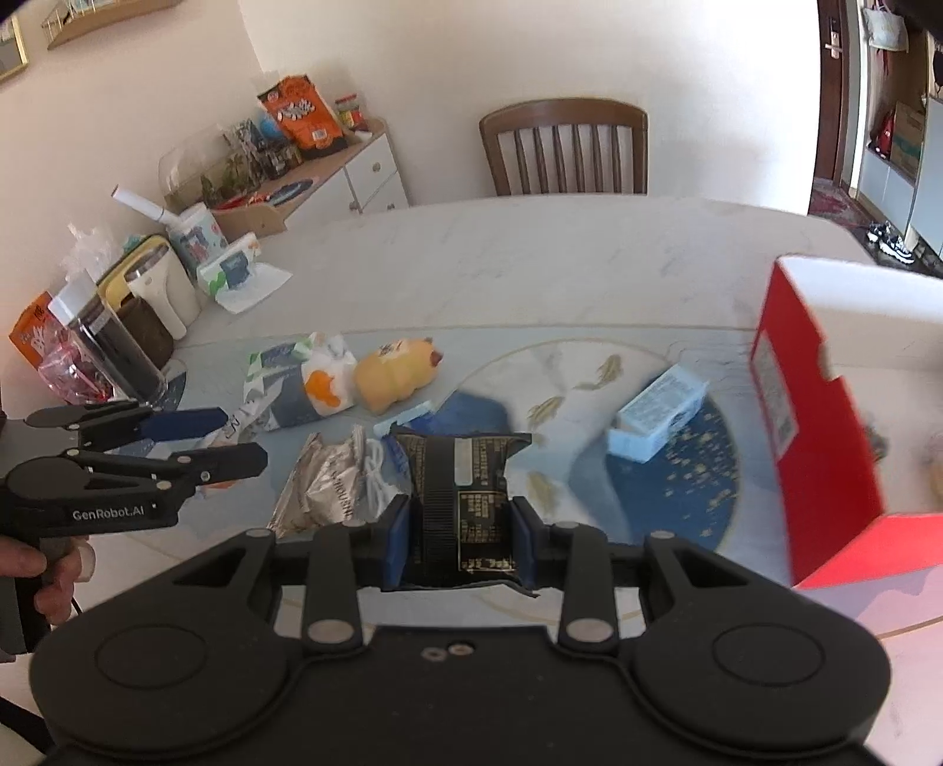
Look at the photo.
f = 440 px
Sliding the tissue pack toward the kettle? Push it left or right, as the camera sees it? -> Left.
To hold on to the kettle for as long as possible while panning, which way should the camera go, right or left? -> Left.
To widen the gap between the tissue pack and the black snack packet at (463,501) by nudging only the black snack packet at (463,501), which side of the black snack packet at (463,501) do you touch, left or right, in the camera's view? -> Left.
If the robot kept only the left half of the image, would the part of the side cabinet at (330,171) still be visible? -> Yes.
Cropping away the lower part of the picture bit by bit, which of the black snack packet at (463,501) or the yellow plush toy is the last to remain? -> The yellow plush toy.
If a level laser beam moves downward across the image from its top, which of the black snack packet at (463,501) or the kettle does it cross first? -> The kettle.
